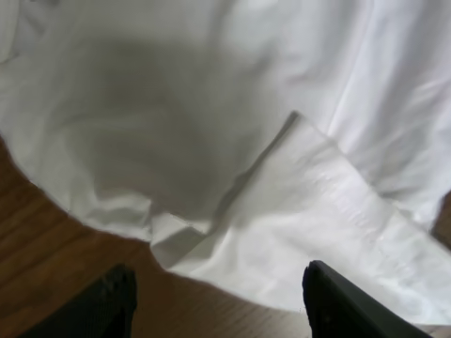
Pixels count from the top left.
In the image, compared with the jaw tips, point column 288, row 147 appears higher.
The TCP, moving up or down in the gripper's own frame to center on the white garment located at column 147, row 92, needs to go 3 cm up.
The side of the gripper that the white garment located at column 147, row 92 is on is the left.
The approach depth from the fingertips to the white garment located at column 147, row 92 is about 11 cm.
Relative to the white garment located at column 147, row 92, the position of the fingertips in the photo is lower.
